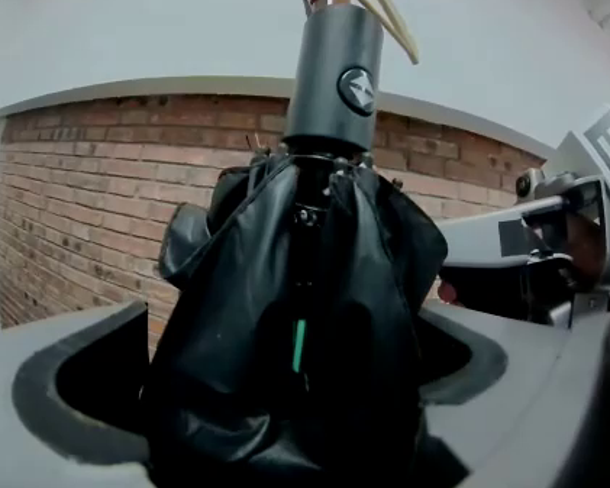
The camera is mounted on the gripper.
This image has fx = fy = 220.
> what is distance of the surface at (390,57) to the camera
Around 15.0 in.
> Say the depth of the surface at (268,99).
Around 20.1 in.
> From the surface at (461,164), how far is the surface at (278,10)?
Around 26.4 in.
> Checking: how far is the surface at (297,13) from the surface at (144,202)?
Around 26.5 in.
> Range to the surface at (287,9)?
Around 13.6 in.
> What depth does the camera see the surface at (144,202) at?
Around 21.2 in.
